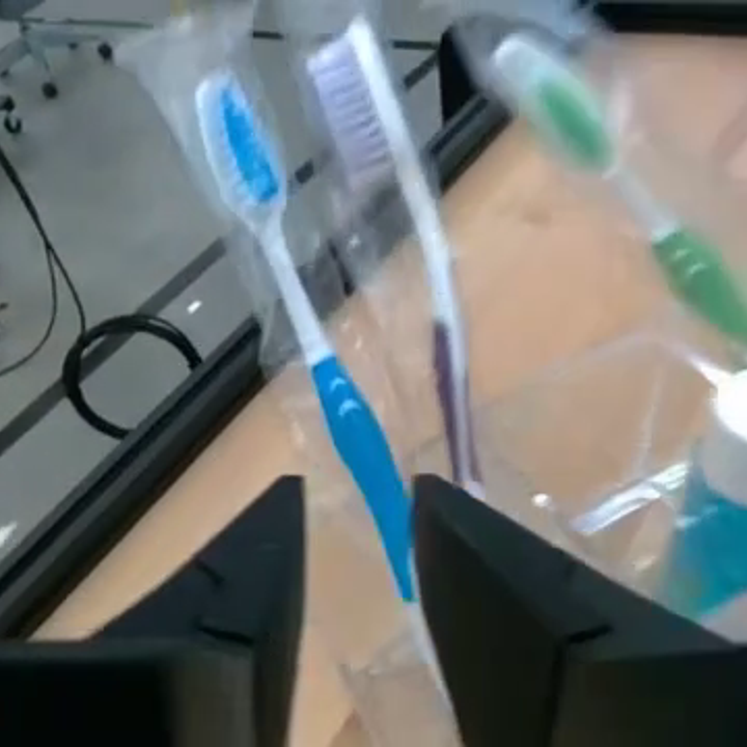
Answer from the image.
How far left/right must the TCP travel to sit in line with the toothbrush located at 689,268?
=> Close to 15.4 cm right.
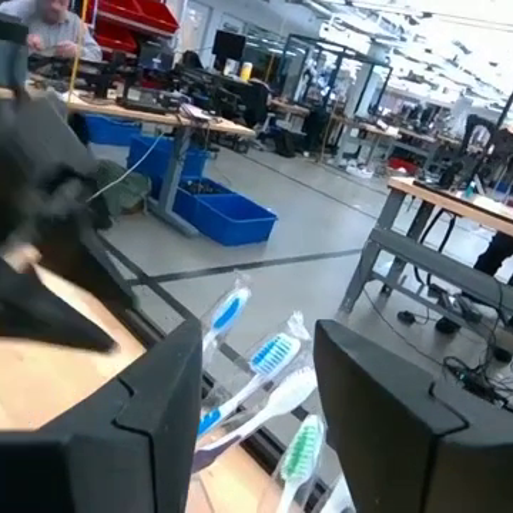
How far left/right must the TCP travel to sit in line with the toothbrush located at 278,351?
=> Close to 2.7 cm right.
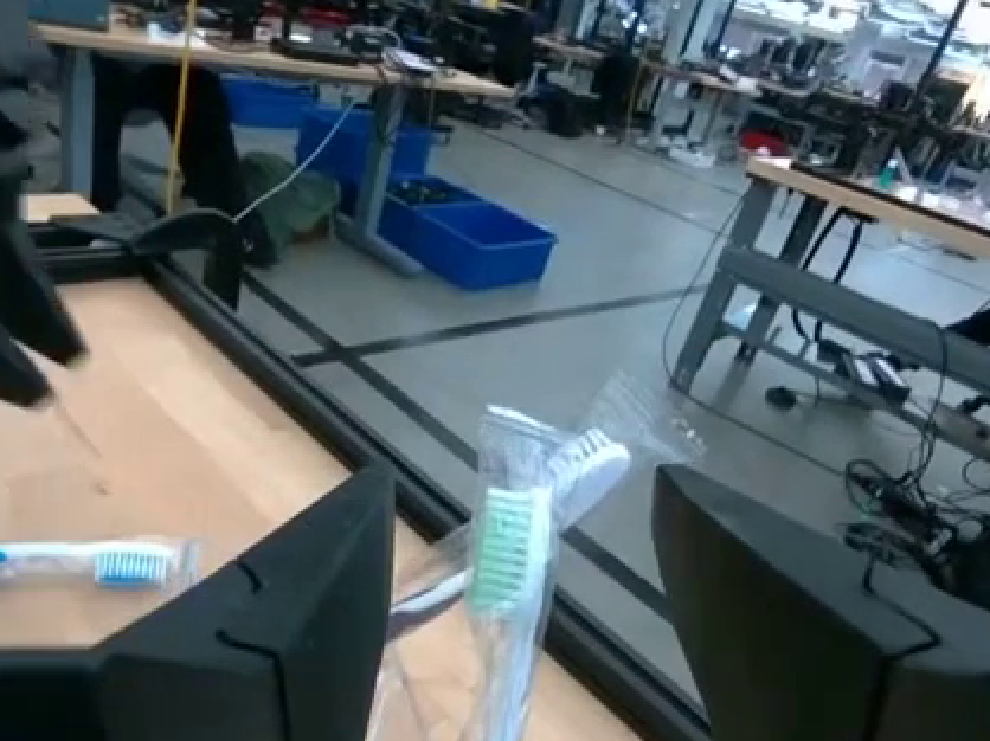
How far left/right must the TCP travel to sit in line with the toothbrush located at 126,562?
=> Close to 14.9 cm left.
